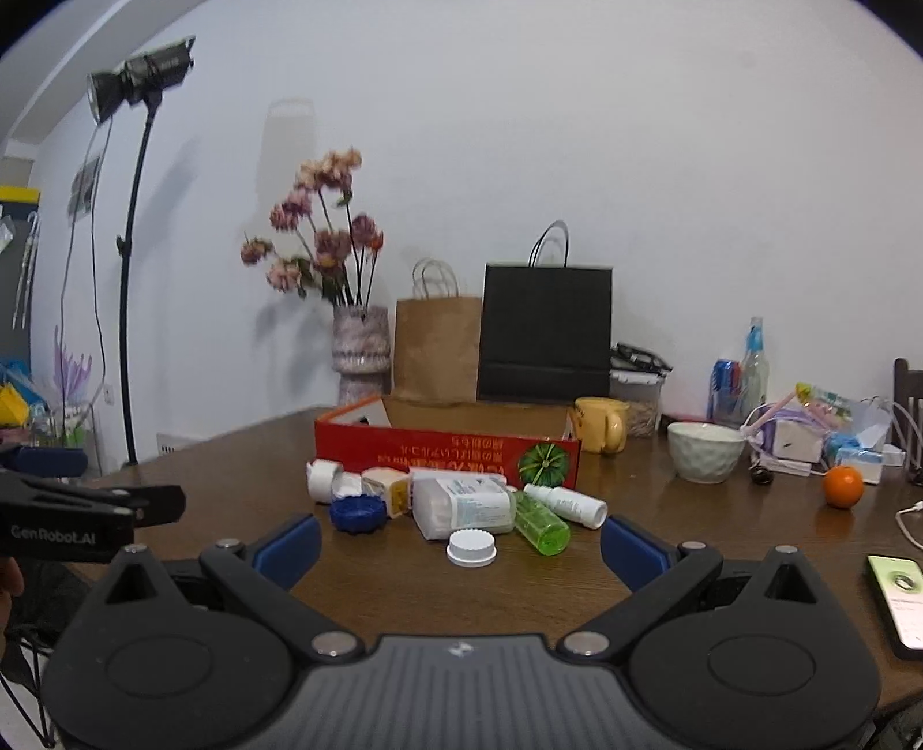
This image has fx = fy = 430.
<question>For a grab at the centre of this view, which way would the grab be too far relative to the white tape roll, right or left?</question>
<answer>right</answer>
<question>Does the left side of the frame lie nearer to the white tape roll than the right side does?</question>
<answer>yes</answer>
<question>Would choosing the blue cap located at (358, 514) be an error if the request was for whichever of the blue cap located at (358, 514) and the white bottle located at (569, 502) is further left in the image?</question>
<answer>no</answer>
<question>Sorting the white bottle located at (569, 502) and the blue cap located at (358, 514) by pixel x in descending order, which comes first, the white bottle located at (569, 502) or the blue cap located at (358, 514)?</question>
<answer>the white bottle</answer>
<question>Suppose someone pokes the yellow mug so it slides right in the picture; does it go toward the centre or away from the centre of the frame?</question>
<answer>away from the centre</answer>
